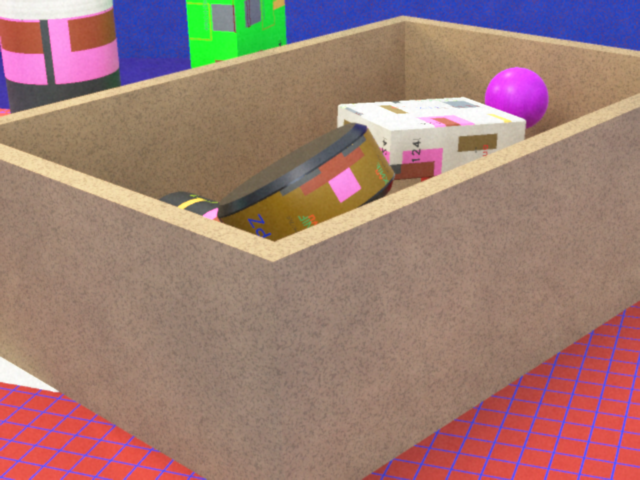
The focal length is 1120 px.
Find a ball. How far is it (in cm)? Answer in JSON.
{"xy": [518, 95], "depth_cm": 69.2}
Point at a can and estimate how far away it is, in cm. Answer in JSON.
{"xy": [310, 185], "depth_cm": 50.2}
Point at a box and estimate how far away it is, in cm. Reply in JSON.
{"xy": [434, 132], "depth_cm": 59.9}
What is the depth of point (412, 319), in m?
0.490
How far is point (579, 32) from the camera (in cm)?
388.5
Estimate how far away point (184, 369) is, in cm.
48.2
